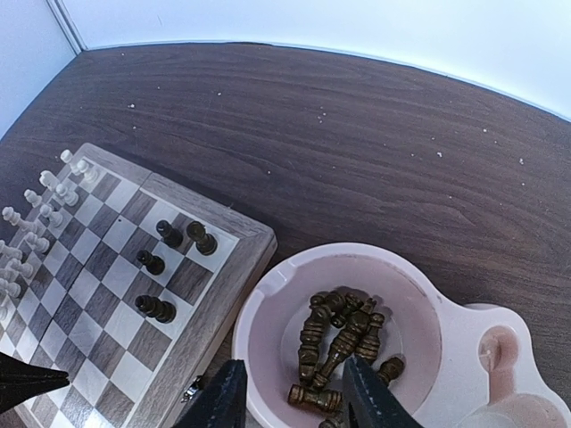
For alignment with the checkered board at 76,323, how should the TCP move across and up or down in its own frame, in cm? The in-plane displacement from the gripper axis to the checkered board at 76,323 amounts to 18.8 centimetres to the left and 8.5 centimetres down.
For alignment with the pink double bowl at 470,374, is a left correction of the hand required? No.
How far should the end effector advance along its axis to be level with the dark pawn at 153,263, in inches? Approx. 4.7 inches.
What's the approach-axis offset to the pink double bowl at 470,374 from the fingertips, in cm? Looks like 3.1 centimetres.
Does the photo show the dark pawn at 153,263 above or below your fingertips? The dark pawn at 153,263 appears above the fingertips in the photo.
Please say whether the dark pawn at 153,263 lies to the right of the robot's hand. No.
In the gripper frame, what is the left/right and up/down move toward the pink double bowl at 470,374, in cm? Shift 11.0 centimetres to the right and 6.4 centimetres down.
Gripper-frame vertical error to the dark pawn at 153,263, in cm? In the gripper frame, the vertical correction needed to align with the dark pawn at 153,263 is 3.8 centimetres down.
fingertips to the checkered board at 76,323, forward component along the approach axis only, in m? Around 0.087 metres to go.
